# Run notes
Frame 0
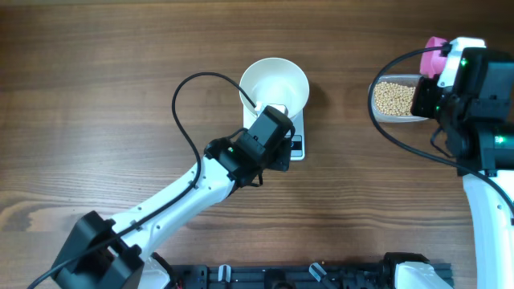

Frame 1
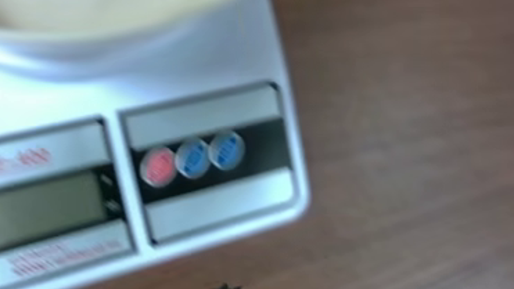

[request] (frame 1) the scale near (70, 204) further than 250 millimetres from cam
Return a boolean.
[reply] false
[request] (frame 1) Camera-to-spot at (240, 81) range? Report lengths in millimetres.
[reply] approx. 188 millimetres
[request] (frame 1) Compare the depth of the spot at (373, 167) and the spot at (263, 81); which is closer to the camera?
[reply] the spot at (263, 81)
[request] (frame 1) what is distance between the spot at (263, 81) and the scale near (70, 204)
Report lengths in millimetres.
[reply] approx. 92 millimetres
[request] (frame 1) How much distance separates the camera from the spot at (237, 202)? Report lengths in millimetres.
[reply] approx. 190 millimetres
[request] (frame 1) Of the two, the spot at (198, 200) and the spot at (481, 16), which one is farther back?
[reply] the spot at (481, 16)
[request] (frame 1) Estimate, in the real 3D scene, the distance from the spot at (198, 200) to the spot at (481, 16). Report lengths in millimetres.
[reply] approx. 195 millimetres
